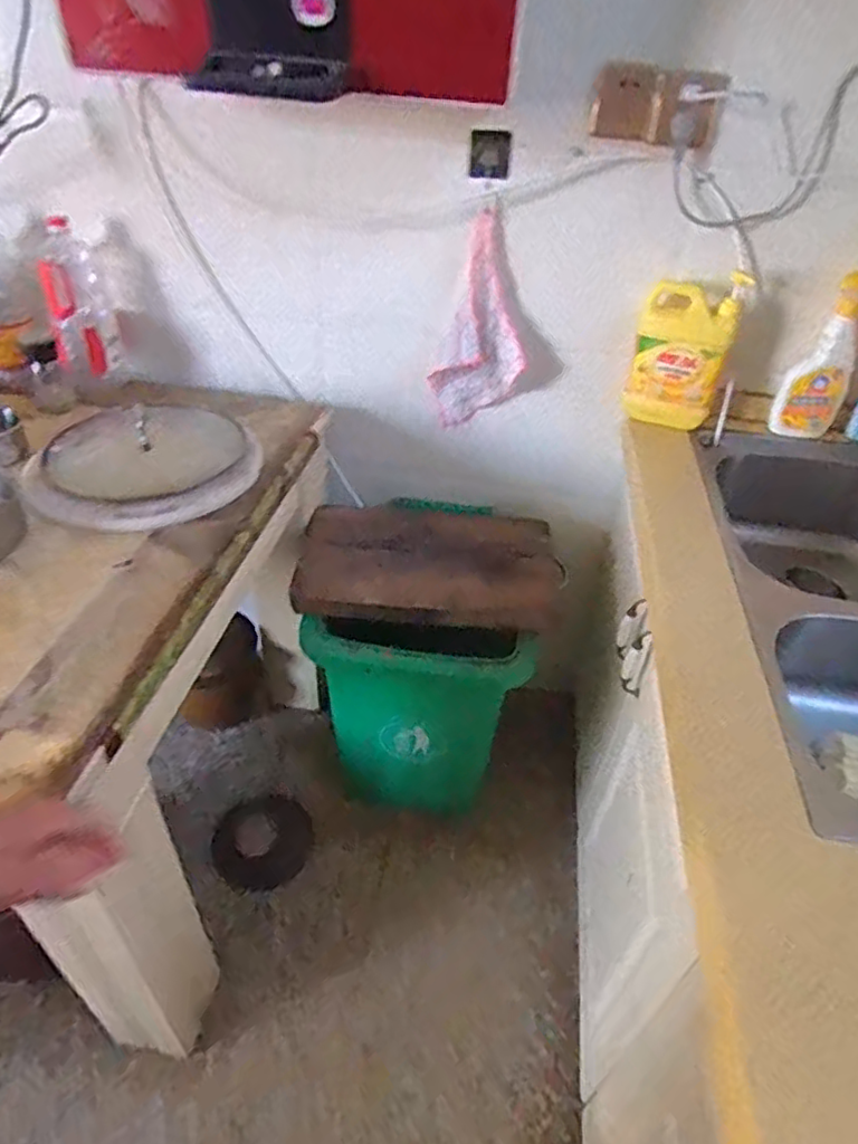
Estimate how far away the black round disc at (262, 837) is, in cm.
139.7
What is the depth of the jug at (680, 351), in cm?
112.0
